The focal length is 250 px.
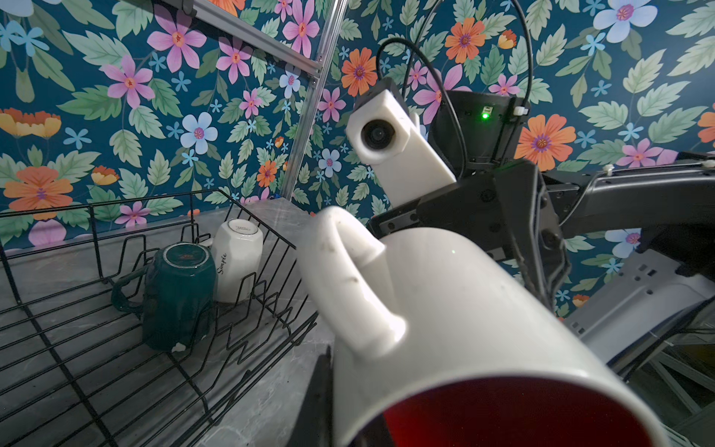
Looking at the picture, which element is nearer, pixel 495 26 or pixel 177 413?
pixel 177 413

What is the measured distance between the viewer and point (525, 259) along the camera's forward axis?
0.107 metres

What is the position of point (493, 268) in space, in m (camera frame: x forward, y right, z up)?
(0.077, 0.046, -0.012)

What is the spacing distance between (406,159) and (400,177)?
14 mm

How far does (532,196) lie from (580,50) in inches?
25.52

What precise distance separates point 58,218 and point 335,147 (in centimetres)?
64.9

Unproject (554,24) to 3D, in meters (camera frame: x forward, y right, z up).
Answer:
(0.528, 0.449, 0.399)

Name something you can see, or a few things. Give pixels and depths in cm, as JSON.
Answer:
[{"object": "dark-green mug", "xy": [178, 289], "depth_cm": 28.5}, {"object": "cream mug", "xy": [235, 259], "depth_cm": 37.6}]

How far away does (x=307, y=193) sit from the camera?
35.85 inches

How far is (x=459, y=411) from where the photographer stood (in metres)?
0.099

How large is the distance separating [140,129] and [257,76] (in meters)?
0.286

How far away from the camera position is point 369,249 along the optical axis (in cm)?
8.6

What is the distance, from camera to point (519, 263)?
4.25 inches

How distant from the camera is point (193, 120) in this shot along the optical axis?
539 millimetres

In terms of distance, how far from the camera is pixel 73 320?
327 mm

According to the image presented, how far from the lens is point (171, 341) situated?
31.0cm

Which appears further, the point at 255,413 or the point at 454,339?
the point at 255,413

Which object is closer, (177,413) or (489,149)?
(177,413)
